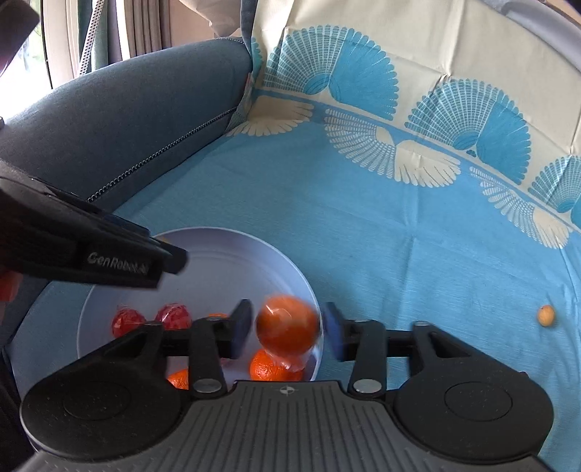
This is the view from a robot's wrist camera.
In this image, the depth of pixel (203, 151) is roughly 0.401 m.
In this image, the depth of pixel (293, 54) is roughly 0.429 m.
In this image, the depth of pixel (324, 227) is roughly 0.308 m.
